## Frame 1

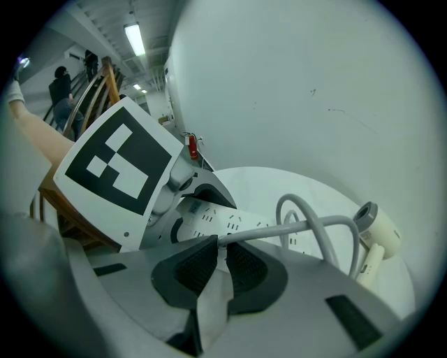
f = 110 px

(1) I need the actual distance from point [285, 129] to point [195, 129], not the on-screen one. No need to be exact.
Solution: The distance is about 1.35 metres.
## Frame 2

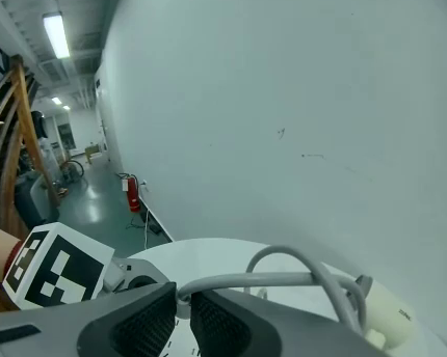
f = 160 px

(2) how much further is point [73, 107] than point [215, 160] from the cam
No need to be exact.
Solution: Estimated 2.16 metres.
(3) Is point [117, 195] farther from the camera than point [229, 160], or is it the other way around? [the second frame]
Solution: Point [117, 195] is the farther one.
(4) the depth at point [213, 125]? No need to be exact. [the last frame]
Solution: That's 0.50 metres.
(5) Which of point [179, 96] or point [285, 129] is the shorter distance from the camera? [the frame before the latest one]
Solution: That would be point [285, 129].
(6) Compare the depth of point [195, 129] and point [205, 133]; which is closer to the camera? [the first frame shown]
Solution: Closer: point [205, 133]
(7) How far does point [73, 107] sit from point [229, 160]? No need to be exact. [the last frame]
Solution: Around 4.63 metres, point to point.
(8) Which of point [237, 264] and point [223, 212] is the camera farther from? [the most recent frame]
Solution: My answer is point [223, 212].
